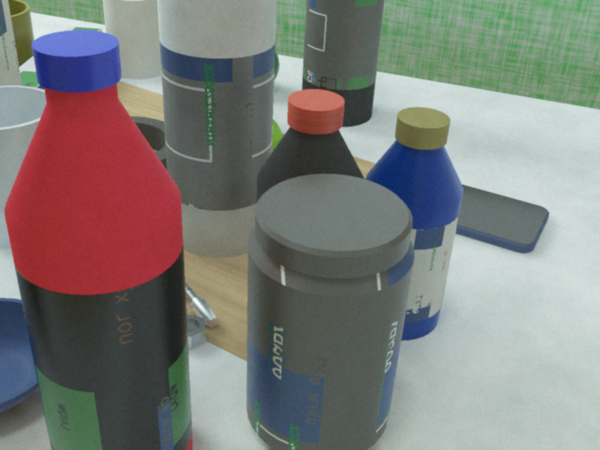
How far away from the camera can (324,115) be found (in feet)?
1.21

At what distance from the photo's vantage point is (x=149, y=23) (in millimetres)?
788

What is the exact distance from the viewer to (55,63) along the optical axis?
0.808 feet

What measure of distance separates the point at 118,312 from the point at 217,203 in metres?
0.22

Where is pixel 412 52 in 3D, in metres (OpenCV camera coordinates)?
(0.153, -0.234, 0.969)

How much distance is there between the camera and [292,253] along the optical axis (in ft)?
1.00

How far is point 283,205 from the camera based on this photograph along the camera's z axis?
0.33m

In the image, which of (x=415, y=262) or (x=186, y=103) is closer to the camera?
(x=415, y=262)

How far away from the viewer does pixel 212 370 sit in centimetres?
42.5

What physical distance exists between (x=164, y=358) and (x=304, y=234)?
0.08 metres

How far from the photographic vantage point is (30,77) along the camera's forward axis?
0.68 metres

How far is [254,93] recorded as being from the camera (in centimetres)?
46.6

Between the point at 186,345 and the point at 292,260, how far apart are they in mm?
67

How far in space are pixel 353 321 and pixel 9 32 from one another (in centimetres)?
41.2

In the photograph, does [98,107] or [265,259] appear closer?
[98,107]

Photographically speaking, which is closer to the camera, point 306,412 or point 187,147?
point 306,412

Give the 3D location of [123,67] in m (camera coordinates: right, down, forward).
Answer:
(-0.199, -0.178, 0.809)
